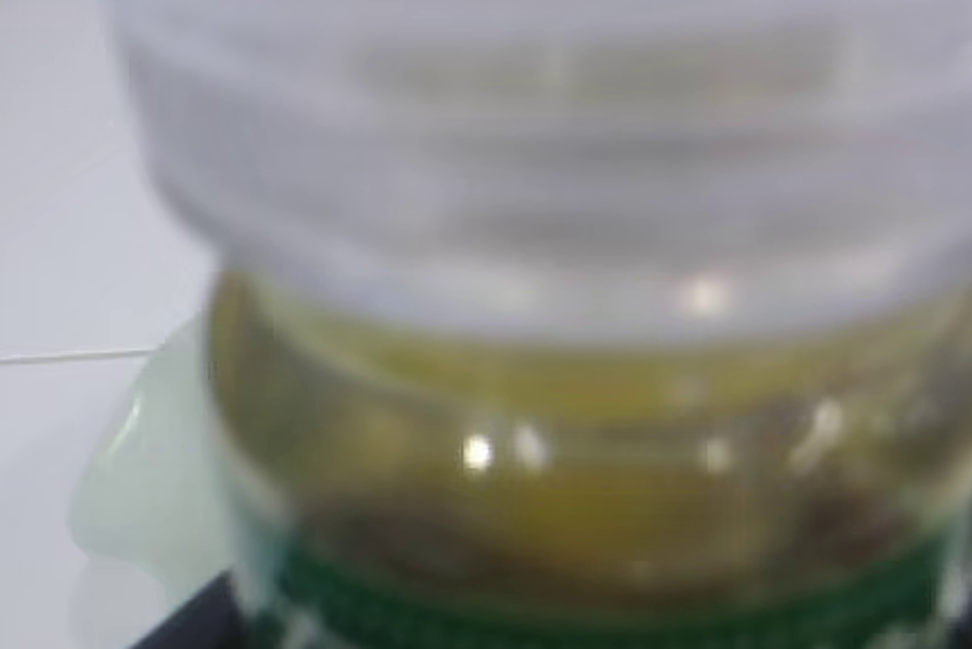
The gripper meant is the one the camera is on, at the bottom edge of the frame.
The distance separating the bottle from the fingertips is 32.7 cm.
